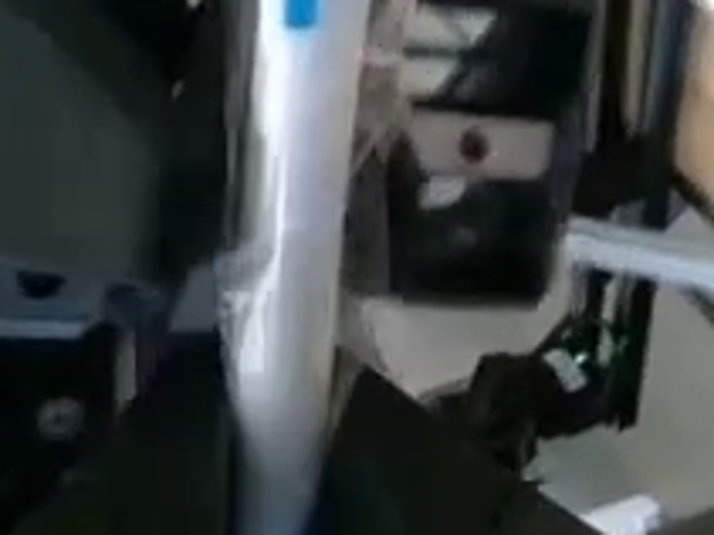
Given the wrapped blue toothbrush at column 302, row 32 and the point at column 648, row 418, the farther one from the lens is the point at column 648, row 418.
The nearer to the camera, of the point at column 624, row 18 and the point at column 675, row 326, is the point at column 624, row 18.
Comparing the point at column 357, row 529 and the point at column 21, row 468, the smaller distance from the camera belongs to the point at column 357, row 529.
